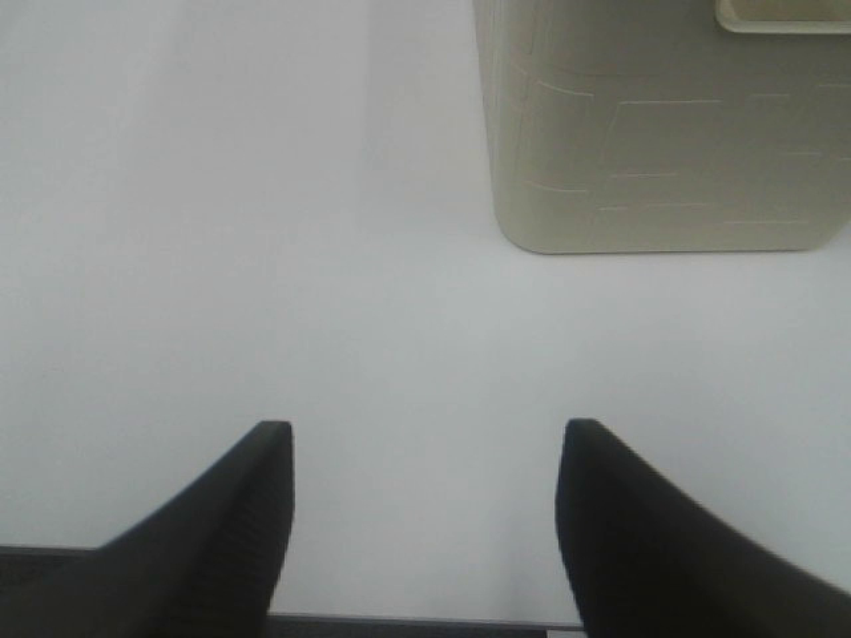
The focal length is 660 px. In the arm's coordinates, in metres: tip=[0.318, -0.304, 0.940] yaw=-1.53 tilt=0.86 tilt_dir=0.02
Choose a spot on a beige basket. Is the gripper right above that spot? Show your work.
Beige basket: pixel (665, 133)
Spot straight below the gripper: (400, 581)
Offset right in the image ≈ 0.120 m
Offset up in the image ≈ 0.185 m
Image right, in the arm's axes = (cos(yaw), sin(yaw)) = (cos(-1.53), sin(-1.53)) = (0.041, -0.999)
Image up, in the arm's axes = (-sin(yaw), cos(yaw)) = (0.999, 0.041)
Move = offset right × image right + offset up × image up = 0.120 × (0.041, -0.999) + 0.185 × (0.999, 0.041) = (0.190, -0.112) m
Goal = tip + move = (0.318, -0.304) + (0.190, -0.112) = (0.508, -0.416) m
Distance to move = √(0.190² + (-0.112)²) = 0.221 m
Lined up (within 0.02 m)? 0.221 ≥ 0.02, so no
